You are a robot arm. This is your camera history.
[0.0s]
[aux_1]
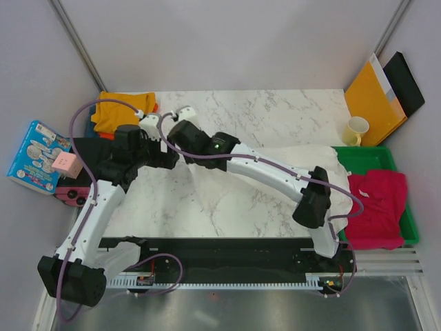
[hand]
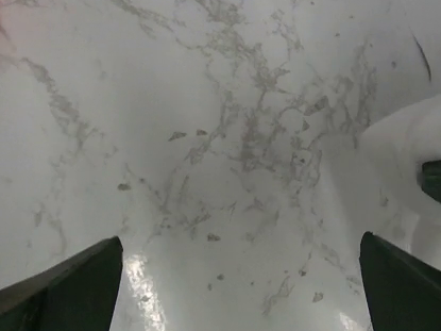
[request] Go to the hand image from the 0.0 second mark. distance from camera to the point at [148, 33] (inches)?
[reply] 14.7 inches
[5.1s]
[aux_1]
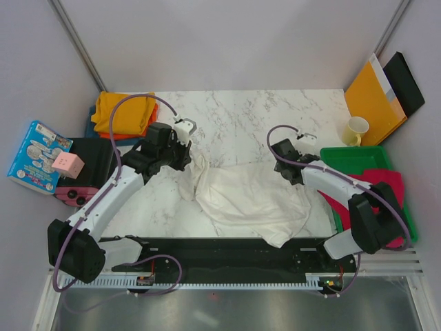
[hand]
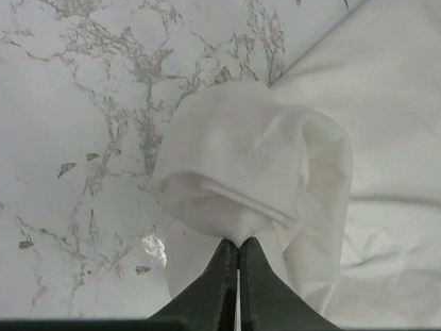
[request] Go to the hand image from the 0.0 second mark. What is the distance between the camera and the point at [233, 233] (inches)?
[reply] 13.8 inches
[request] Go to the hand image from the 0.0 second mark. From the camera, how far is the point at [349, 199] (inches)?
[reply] 14.2 inches
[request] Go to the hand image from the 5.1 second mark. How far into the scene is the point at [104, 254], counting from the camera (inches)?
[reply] 12.0 inches
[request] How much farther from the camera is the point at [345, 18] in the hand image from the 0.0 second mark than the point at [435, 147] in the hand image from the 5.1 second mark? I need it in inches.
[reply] 3.0 inches
